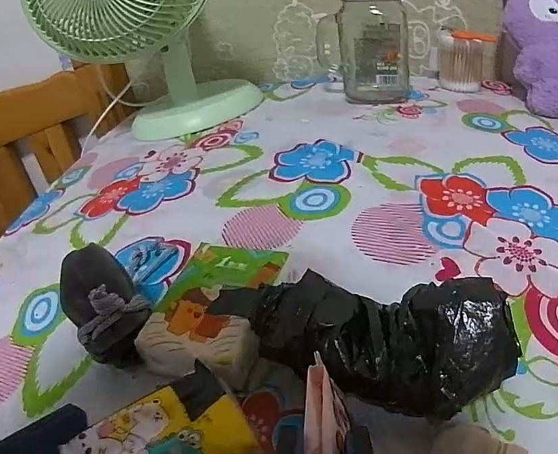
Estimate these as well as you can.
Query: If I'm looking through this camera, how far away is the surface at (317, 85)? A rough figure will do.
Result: 22 inches
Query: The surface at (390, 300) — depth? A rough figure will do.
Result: 8 inches
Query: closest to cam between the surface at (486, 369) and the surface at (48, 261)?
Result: the surface at (486, 369)
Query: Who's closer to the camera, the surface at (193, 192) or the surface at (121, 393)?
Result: the surface at (121, 393)
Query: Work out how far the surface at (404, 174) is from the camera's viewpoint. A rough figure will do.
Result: 12 inches
